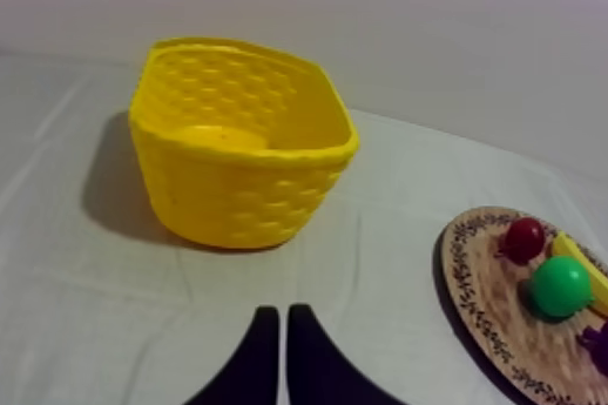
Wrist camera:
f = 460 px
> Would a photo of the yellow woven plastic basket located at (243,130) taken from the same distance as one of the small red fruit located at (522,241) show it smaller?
No
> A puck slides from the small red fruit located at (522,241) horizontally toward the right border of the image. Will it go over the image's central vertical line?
No
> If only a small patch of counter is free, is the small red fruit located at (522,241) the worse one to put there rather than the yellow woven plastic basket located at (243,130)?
No
